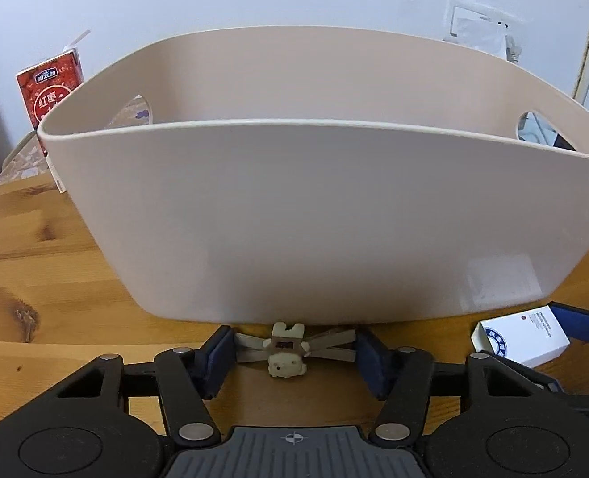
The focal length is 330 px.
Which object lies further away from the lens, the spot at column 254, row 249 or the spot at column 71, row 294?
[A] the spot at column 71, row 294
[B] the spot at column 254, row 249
A
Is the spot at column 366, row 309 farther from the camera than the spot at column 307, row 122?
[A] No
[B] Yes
B
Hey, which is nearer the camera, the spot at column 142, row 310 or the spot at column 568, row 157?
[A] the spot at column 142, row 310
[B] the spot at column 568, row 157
B
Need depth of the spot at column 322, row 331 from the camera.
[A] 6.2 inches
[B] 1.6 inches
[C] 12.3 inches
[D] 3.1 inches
A
